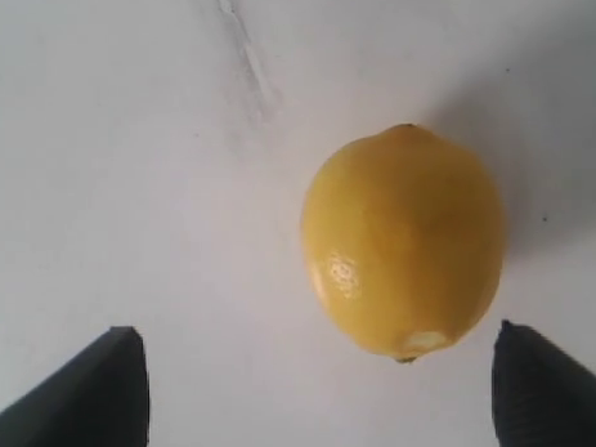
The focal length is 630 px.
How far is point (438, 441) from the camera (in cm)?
21.8
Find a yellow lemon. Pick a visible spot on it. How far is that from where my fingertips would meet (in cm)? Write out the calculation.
Where the fingertips would meet: at (320, 371), depth ~ 12.0 cm
Yellow lemon: at (403, 241), depth ~ 15.4 cm
Ahead = object depth - fingertip depth = 15.4 - 12.0 = 3.4 cm
Right of the fingertips ~ 2.1 cm
Down from the fingertips ~ -2.2 cm
Distance = sqrt(ahead**2 + right**2 + down**2) = sqrt(3.4**2 + 2.1**2 + (-2.2)**2) = 4.6 cm
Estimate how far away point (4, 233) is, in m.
0.244
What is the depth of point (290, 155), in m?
0.216
